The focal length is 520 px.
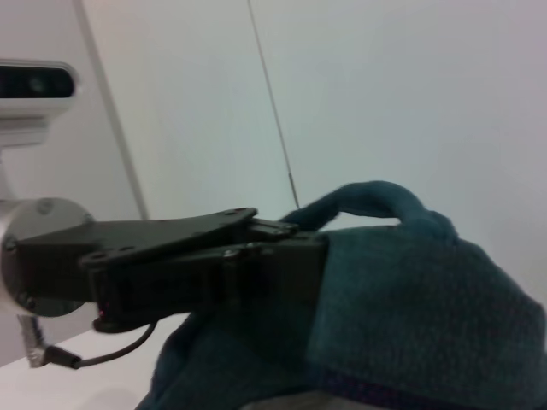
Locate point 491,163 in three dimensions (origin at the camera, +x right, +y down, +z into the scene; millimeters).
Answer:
(145, -29, 355)

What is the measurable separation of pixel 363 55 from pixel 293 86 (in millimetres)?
108

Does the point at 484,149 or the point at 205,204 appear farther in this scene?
the point at 205,204

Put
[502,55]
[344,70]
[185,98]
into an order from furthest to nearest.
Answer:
1. [185,98]
2. [344,70]
3. [502,55]

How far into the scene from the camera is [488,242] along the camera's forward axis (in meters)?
0.382

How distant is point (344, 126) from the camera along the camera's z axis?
0.466 metres

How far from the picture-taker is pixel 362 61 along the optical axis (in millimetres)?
419

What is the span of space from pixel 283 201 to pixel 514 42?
13.20 inches

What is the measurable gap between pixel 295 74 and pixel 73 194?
0.683 m

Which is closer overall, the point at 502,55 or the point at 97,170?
the point at 502,55

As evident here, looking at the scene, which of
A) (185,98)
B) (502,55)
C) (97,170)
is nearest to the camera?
(502,55)

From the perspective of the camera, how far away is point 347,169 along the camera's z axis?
1.592 feet

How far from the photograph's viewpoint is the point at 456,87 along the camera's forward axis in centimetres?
35.5

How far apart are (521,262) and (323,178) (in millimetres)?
212

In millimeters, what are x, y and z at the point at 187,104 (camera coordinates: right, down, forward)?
(-129, -143, 731)

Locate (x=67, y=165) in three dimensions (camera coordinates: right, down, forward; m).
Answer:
(-0.413, -0.079, 1.016)

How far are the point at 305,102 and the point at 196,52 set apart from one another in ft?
0.725

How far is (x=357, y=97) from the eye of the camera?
440 mm

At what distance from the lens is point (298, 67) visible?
49.3 cm

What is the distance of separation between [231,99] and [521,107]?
1.220 ft

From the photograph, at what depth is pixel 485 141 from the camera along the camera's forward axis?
0.352m

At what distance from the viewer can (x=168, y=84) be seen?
0.762 meters

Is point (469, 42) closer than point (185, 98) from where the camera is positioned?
Yes
